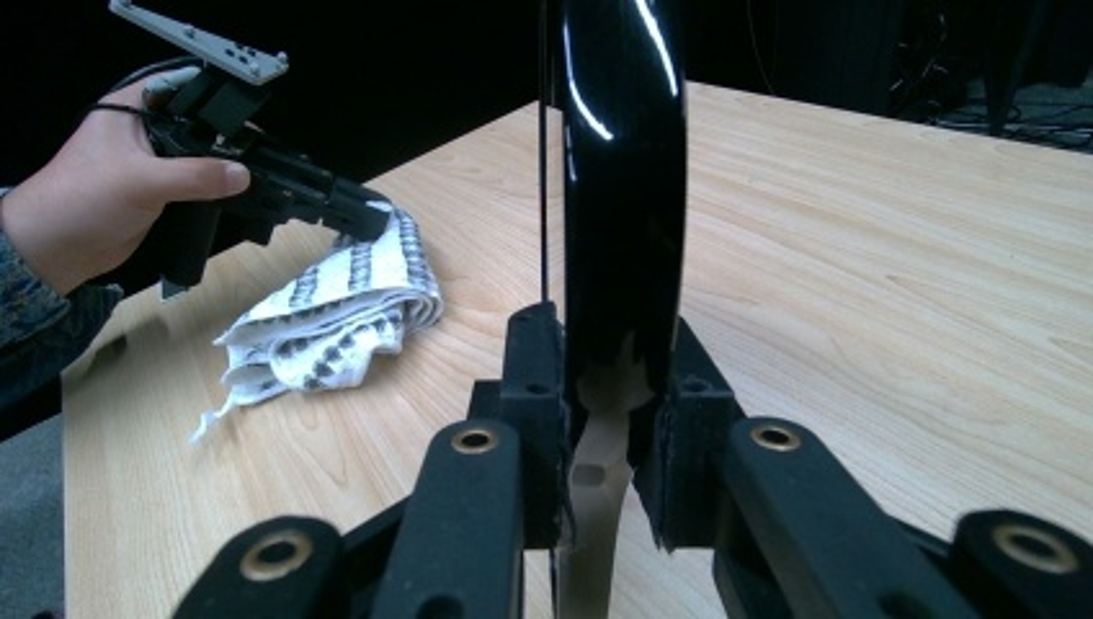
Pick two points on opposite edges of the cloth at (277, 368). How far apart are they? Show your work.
Real size ≈ 17.3 cm
Endpoints: (191, 438), (423, 250)
Size in pixels = √((423 − 191)² + (438 − 250)²) = 299 px
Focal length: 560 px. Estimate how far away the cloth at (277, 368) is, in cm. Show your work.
Depth = focal length × real size ÷ size in pixels = 560 × 17.3 ÷ 299 = 32.4 cm
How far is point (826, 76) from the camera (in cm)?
141.4
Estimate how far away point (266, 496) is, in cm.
27.6
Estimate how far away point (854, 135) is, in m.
0.43
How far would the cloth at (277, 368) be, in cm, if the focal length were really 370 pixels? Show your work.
Depth = focal length × real size ÷ size in pixels = 370 × 17.3 ÷ 299 = 21.4 cm
